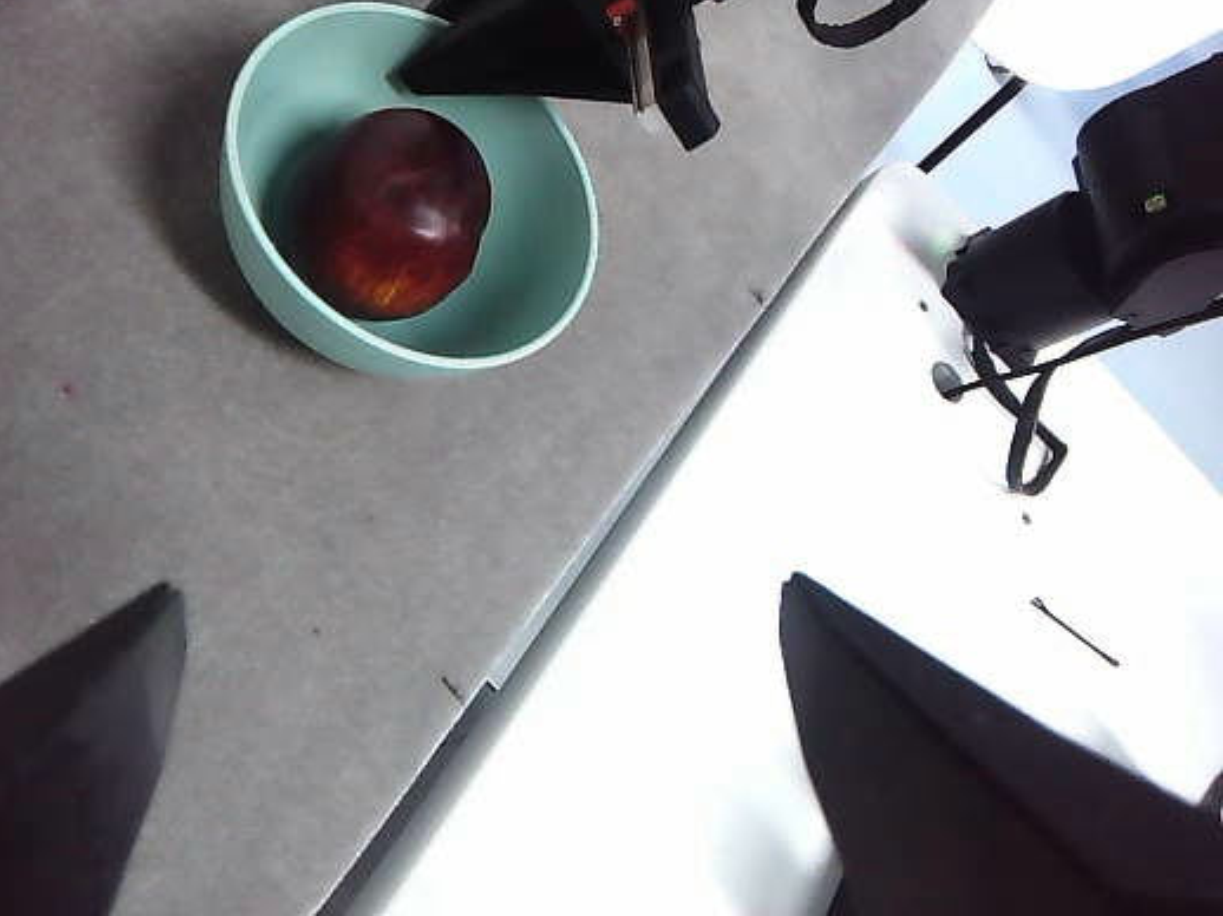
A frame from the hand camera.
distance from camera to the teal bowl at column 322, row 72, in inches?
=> around 13.3 in
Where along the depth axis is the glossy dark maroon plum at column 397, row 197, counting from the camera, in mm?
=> around 306 mm
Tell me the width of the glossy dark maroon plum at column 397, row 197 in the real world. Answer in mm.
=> around 58 mm
